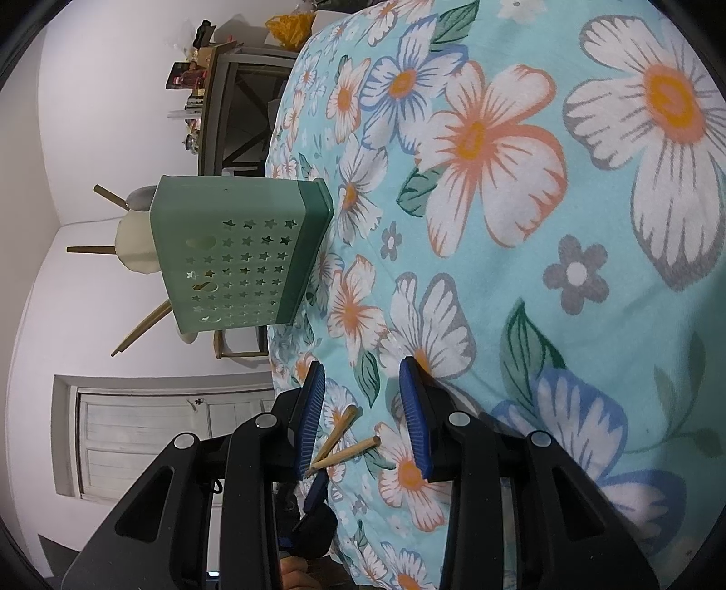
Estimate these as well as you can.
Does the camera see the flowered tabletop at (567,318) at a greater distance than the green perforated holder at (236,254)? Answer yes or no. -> No.
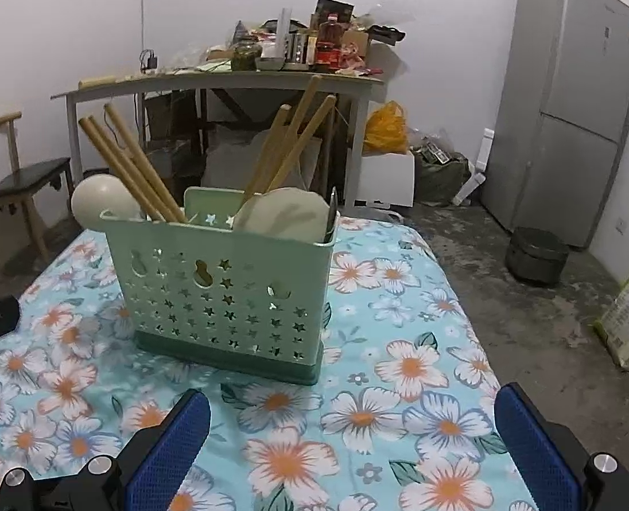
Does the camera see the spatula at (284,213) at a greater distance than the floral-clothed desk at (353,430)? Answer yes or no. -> No.
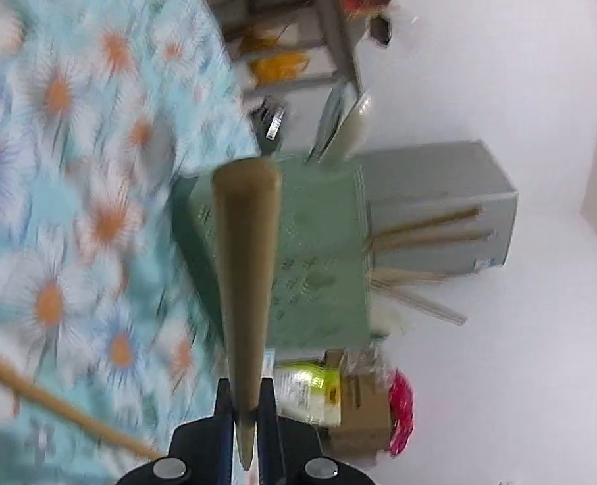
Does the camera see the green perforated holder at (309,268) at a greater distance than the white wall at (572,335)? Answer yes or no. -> No.
